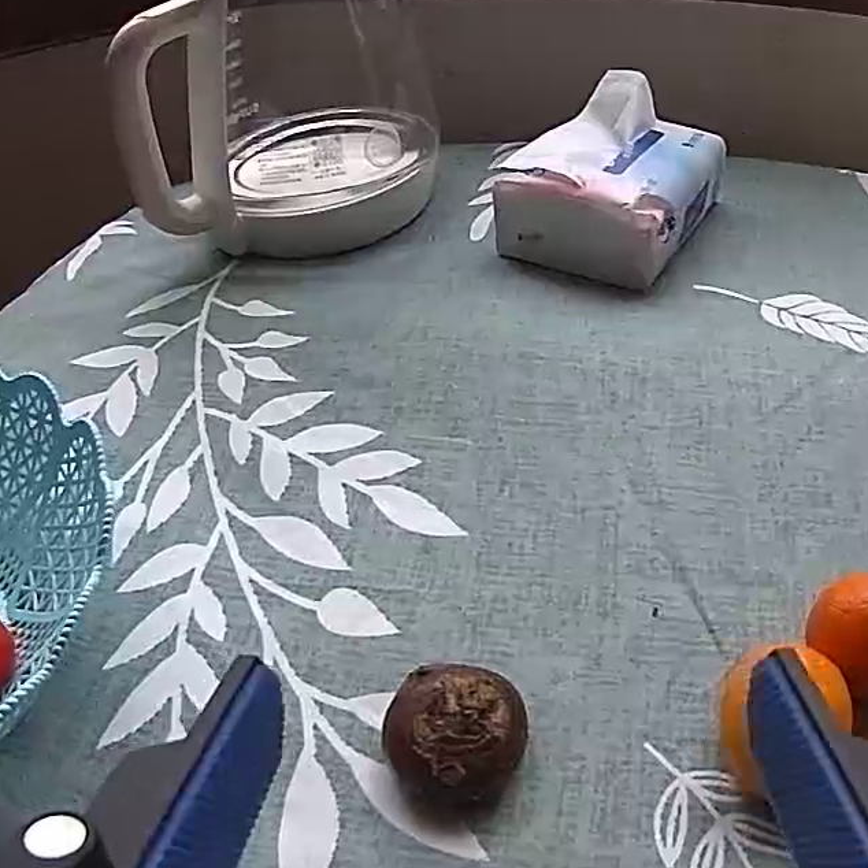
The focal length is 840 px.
grip width for the dark wrinkled fruit located at (457, 726):
3.9 cm.
the dark wrinkled fruit located at (457, 726) observed depth:
21.4 cm.
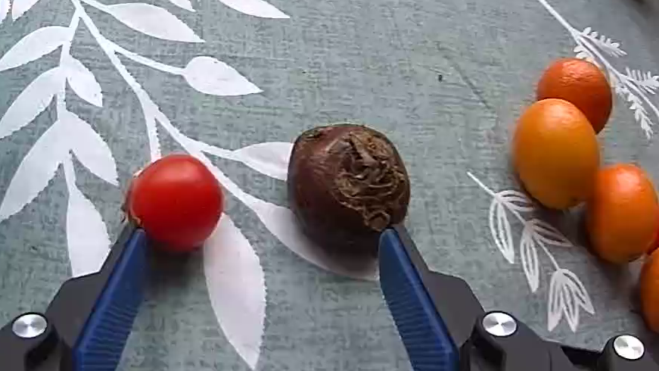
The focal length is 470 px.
grip width for the dark brown round fruit located at (347, 176):
3.7 cm.
the dark brown round fruit located at (347, 176) observed depth:
13.4 cm.
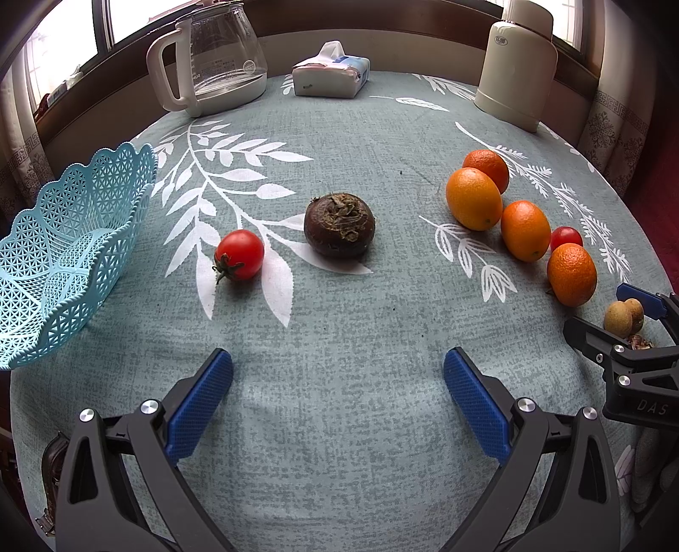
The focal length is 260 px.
the tissue pack located at (331, 73) observed depth:
27.4 cm.
